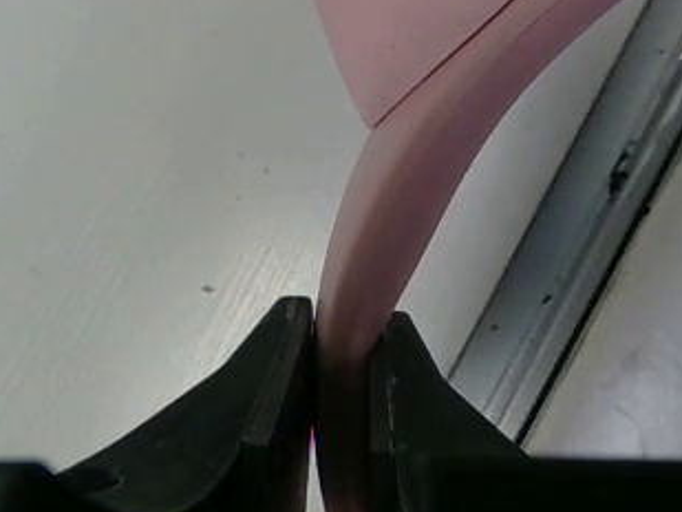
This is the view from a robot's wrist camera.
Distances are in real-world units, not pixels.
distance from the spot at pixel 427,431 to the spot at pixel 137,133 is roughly 32.5 centimetres
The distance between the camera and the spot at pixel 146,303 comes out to 39.0 centimetres.
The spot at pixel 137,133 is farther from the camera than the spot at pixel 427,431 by 30.0 centimetres.
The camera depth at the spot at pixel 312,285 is 38.4 centimetres.
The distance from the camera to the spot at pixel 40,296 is 39.4 centimetres.
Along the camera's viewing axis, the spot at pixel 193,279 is 38.9 centimetres out.
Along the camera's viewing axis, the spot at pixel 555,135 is 37.5 centimetres out.
